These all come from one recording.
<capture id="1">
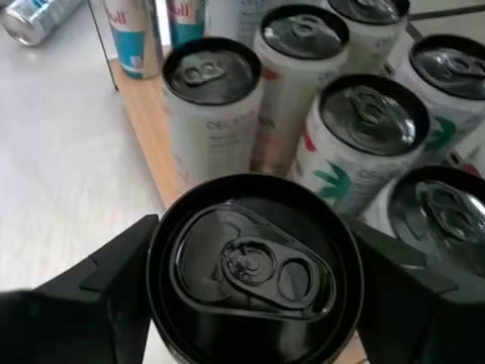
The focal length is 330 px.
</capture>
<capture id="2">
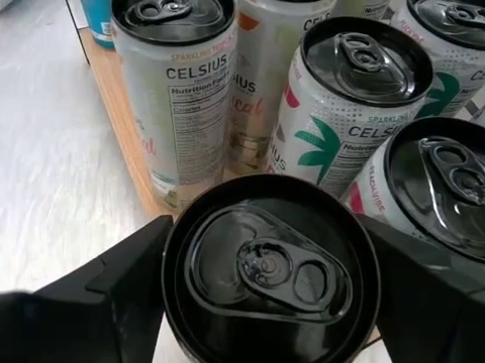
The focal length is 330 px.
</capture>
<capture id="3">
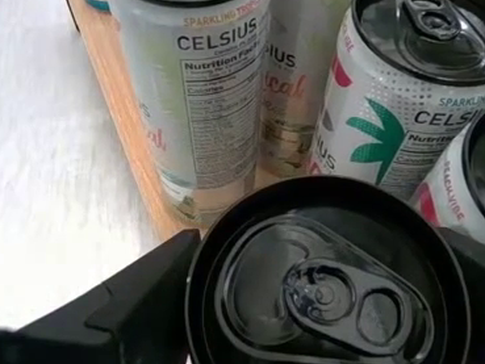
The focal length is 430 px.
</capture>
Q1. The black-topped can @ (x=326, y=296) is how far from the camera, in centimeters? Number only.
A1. 8.0

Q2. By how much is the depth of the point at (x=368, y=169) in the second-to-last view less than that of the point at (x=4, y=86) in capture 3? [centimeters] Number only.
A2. 25.9

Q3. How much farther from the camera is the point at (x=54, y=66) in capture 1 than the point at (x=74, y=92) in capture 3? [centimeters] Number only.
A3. 8.0

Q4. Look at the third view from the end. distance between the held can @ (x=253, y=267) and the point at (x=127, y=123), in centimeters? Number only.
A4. 37.0

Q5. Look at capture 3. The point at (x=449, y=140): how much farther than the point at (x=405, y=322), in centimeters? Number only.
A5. 5.8

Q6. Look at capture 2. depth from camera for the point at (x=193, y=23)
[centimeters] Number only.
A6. 14.1

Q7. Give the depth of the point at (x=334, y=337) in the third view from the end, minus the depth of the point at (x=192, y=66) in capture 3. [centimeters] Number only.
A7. -7.0

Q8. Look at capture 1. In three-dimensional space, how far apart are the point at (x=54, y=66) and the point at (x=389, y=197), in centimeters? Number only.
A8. 49.2

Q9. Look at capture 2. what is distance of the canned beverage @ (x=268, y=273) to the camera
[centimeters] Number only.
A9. 8.3

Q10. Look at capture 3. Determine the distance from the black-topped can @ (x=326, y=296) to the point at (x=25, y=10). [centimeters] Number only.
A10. 45.8

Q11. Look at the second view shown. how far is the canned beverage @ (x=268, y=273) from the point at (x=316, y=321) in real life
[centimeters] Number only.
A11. 1.6

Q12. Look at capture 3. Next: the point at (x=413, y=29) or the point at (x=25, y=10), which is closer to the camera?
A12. point at (x=413, y=29)

